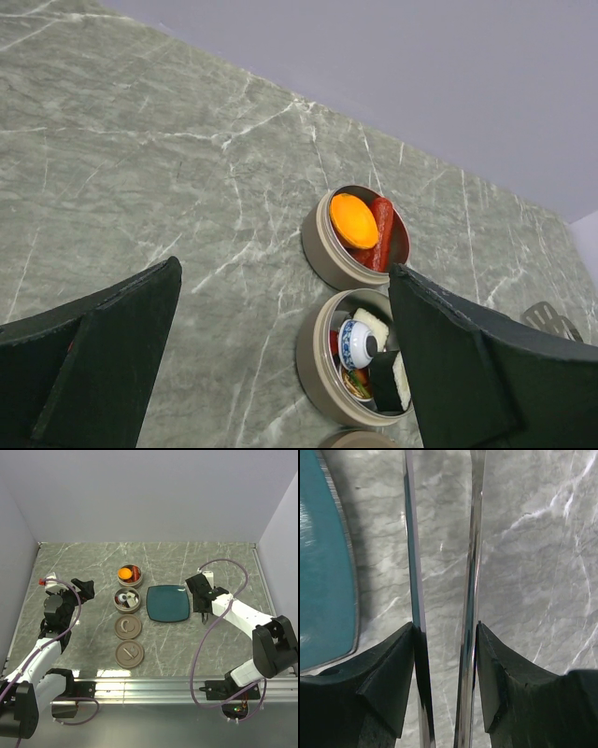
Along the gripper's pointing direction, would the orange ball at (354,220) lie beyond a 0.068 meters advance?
Yes.
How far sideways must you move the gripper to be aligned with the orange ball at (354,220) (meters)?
right 0.062
